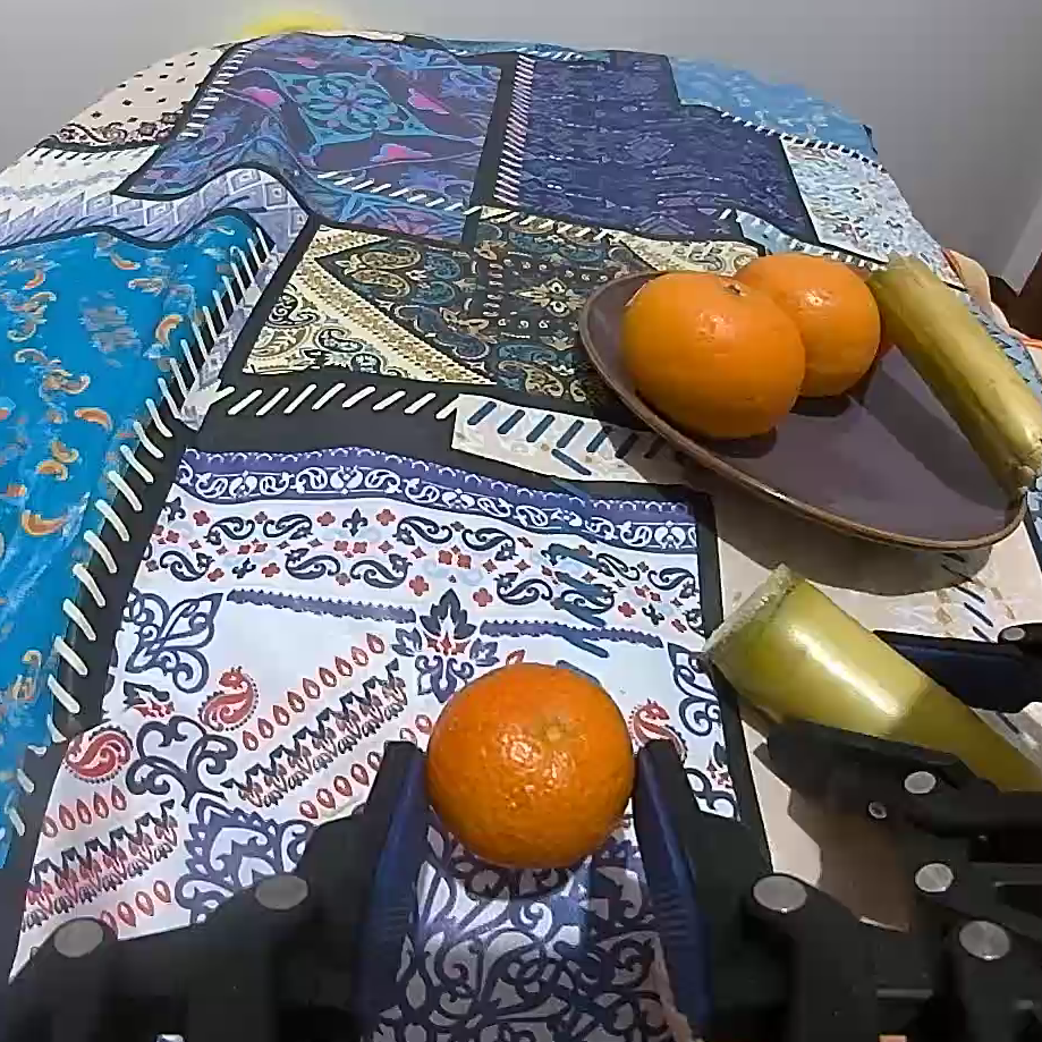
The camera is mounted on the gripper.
Q: Would the small orange at pixel (530, 755) be narrow enough to fit between fingers spread 2 cm apart?
[a] No
[b] Yes
A: a
Q: Which direction on screen, down or up, brings the small orange at pixel (530, 755) to the dark brown plate at pixel (875, 464)?
[a] down
[b] up
A: b
Q: in the photo, does the small orange at pixel (530, 755) have to go down or up to get to the large orange at pixel (712, 352)?
[a] down
[b] up
A: b
Q: For the dark brown plate at pixel (875, 464) to end up at the small orange at pixel (530, 755), does it shift right or left?
[a] right
[b] left
A: b
Q: Which horizontal direction in the frame leads the small orange at pixel (530, 755) to the large orange at pixel (712, 352)?
[a] right
[b] left
A: a
Q: Toward the dark brown plate at pixel (875, 464): does the small orange at pixel (530, 755) go closer to the camera or farther from the camera?
[a] farther
[b] closer
A: a
Q: would the small orange at pixel (530, 755) travel farther from the camera or closer to it on its way to the large orange at pixel (712, 352)?
[a] farther
[b] closer
A: a
